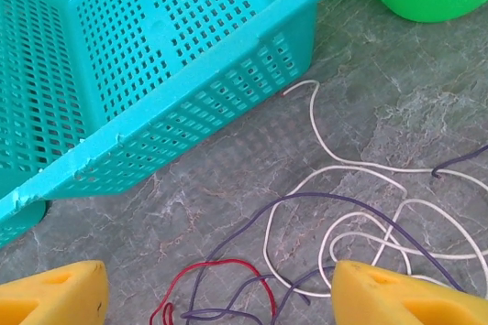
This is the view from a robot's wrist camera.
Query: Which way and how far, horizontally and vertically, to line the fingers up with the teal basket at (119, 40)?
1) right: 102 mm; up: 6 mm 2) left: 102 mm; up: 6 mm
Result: 2) left: 102 mm; up: 6 mm
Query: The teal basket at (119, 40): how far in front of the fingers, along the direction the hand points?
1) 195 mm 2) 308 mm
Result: 2) 308 mm
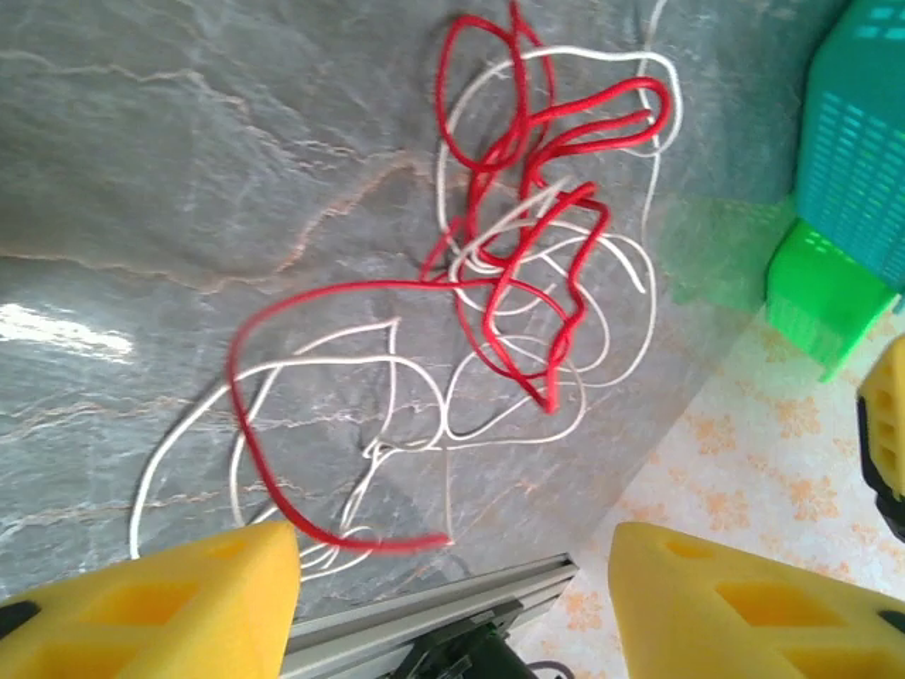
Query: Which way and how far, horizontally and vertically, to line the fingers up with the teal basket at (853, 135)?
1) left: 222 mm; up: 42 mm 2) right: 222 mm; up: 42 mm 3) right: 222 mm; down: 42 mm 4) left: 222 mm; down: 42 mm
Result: 2) right: 222 mm; up: 42 mm
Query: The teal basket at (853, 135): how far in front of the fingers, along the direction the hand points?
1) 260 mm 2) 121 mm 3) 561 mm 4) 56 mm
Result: 1) 260 mm
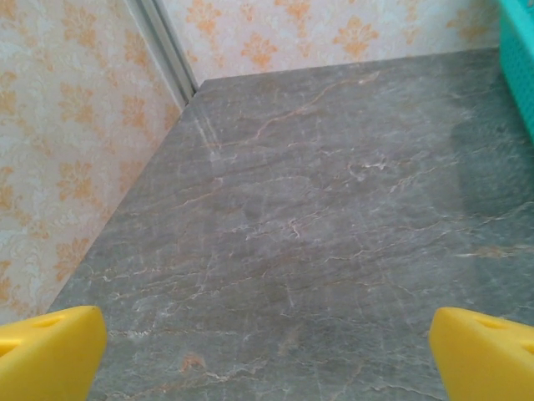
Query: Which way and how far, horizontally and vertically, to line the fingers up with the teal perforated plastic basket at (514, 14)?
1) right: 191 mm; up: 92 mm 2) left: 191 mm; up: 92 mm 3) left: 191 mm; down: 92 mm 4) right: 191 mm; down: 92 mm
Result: 1) right: 191 mm; up: 92 mm
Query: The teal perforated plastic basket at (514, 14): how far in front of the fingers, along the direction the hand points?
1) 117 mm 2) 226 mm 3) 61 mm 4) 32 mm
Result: 2) 226 mm
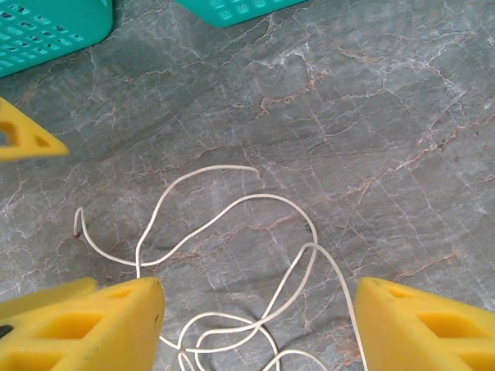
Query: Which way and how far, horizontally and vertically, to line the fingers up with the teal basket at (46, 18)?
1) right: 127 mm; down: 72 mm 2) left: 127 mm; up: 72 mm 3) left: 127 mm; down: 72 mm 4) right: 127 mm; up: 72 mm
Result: 2) left: 127 mm; up: 72 mm
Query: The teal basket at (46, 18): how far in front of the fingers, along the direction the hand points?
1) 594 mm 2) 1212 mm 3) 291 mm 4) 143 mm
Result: 4) 143 mm
